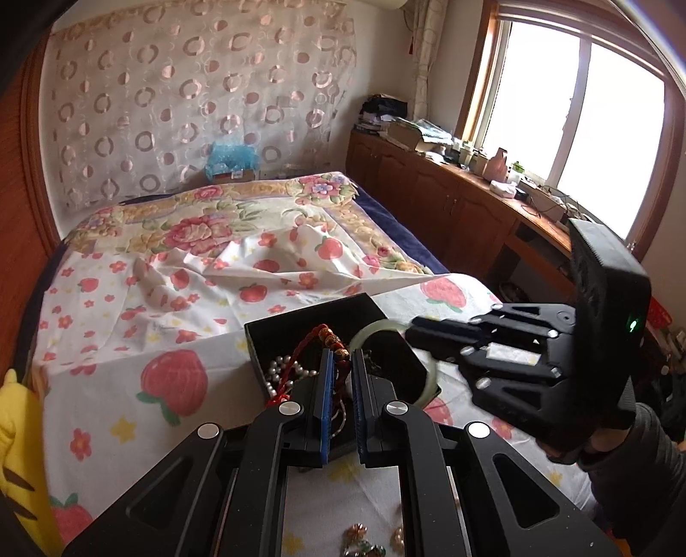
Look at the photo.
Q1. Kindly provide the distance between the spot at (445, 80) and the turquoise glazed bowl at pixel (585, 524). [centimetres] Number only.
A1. can't see any turquoise glazed bowl

